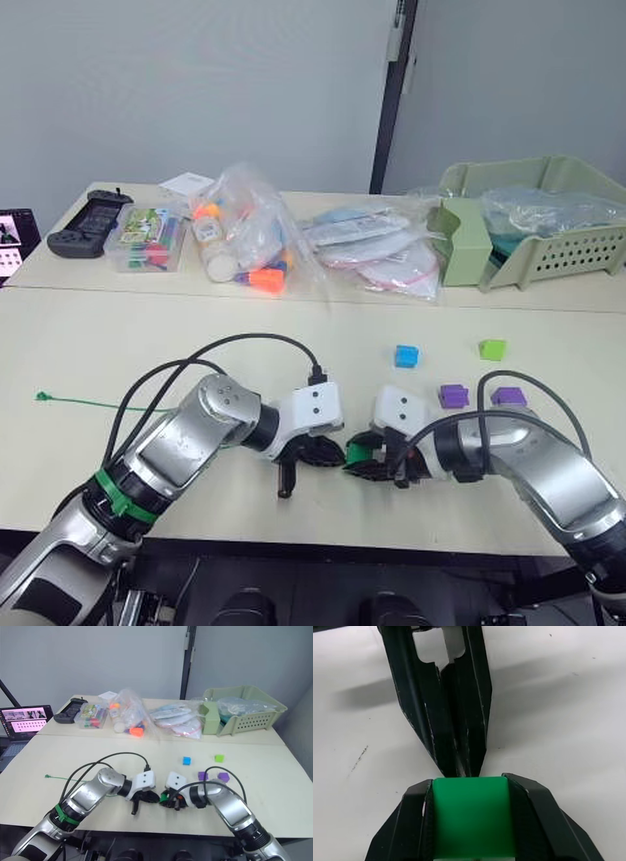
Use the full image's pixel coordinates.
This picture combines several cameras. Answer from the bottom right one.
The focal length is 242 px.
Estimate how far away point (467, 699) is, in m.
0.090
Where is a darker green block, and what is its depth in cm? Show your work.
Position in the image: (472, 816)
Endpoints: (472, 778), (474, 858)
Size in pixels = sqrt((474 - 472)^2 + (858 - 778)^2) = 80 px
Real size: about 2.8 cm
Distance from the camera = focal length * real size / size in pixels = 242 * 2.8 / 80 = 8.5 cm
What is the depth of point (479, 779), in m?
0.089
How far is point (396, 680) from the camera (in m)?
0.088
